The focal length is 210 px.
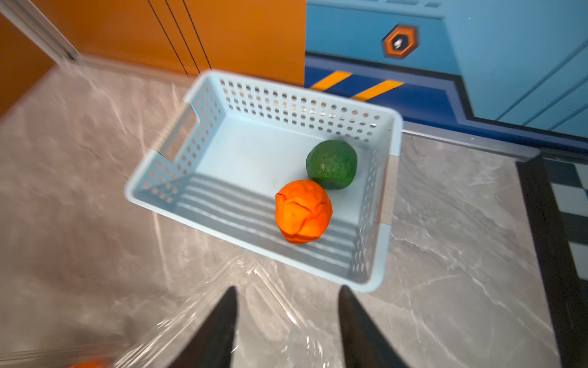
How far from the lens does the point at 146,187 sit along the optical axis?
0.844 feet

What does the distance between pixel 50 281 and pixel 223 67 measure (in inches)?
16.34

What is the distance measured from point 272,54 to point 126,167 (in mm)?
307

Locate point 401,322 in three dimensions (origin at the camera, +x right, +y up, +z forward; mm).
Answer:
(133, -155, 241)

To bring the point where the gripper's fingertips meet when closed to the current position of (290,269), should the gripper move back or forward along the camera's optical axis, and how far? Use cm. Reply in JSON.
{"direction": "forward", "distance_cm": 17.6}

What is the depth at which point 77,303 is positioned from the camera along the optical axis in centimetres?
27.1

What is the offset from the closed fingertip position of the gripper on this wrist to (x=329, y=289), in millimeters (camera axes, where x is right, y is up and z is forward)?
(52, -77, 164)

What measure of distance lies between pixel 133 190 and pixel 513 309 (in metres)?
0.462

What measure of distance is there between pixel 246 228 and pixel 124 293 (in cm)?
17.5

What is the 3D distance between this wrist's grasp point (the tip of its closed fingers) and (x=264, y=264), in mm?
191

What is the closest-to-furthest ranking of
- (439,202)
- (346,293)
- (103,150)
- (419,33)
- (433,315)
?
(346,293), (433,315), (419,33), (439,202), (103,150)

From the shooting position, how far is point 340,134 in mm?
327

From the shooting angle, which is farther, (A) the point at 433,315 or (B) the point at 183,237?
(B) the point at 183,237

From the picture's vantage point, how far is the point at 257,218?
301mm

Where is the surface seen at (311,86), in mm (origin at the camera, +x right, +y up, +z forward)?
(43, 164, 386)

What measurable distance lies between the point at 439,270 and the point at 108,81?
2.222 ft

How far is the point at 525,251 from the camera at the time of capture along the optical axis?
0.263 m

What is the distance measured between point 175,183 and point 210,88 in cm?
14.7

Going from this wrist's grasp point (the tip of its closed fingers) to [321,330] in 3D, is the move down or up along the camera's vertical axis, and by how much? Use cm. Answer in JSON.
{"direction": "down", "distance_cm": 11.4}

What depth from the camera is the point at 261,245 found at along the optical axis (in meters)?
0.285

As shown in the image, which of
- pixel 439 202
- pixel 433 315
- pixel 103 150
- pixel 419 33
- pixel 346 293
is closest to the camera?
pixel 346 293

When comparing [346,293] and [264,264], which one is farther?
[264,264]

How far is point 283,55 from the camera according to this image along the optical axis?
1.156 feet

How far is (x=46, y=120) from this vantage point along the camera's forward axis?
1.332ft

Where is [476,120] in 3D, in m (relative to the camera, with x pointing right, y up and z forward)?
(0.307, 0.091, 0.335)

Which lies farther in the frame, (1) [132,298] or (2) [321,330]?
(1) [132,298]

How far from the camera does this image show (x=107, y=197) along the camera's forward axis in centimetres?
33.0
